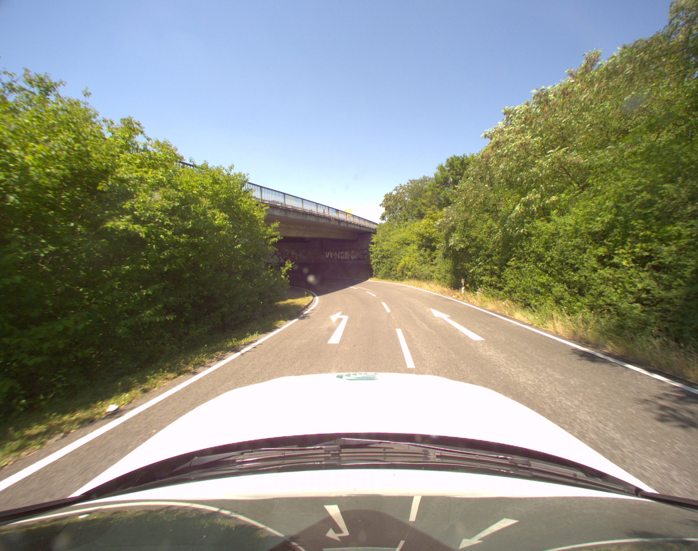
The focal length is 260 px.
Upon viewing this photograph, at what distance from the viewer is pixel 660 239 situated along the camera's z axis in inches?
200

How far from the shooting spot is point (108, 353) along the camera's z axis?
4.43 m

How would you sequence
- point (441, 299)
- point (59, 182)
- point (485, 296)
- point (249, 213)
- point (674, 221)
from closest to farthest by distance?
1. point (59, 182)
2. point (674, 221)
3. point (249, 213)
4. point (485, 296)
5. point (441, 299)

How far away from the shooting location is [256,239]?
28.3 feet

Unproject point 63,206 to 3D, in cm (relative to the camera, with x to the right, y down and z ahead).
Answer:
(-429, -99, 386)

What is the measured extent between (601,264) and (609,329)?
209cm

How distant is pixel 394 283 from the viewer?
79.3 ft

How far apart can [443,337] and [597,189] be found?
621 centimetres

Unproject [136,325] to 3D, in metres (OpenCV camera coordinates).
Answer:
(-4.23, 0.99, 5.09)

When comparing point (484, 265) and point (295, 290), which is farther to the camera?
point (295, 290)

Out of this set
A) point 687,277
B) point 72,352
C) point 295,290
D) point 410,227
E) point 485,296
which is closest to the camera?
point 72,352

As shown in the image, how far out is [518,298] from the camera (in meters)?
9.24

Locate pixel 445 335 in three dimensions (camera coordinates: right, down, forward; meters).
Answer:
(2.19, 1.45, 6.27)

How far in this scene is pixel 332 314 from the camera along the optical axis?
32.8 feet

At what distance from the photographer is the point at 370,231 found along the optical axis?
3591cm

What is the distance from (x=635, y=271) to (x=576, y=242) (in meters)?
1.33

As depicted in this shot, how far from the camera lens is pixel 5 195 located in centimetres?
342

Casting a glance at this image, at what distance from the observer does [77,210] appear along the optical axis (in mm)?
4264

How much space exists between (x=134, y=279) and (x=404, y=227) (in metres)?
34.6

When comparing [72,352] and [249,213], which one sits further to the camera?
[249,213]

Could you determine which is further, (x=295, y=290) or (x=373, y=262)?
(x=373, y=262)

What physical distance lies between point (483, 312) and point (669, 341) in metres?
4.66

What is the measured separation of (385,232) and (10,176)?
31.2 metres
